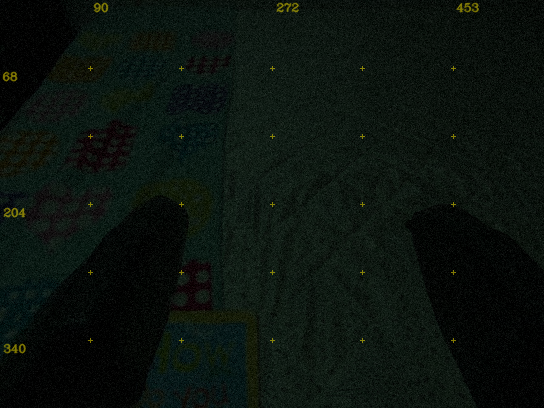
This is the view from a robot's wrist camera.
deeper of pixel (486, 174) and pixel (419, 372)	pixel (486, 174)
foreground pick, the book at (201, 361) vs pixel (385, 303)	book at (201, 361)
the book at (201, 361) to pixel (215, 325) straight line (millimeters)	44
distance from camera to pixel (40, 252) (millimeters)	486
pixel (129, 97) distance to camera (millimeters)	781
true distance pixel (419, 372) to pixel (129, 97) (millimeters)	757
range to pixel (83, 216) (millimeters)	531
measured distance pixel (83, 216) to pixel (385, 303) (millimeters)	454
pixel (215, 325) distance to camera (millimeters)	408
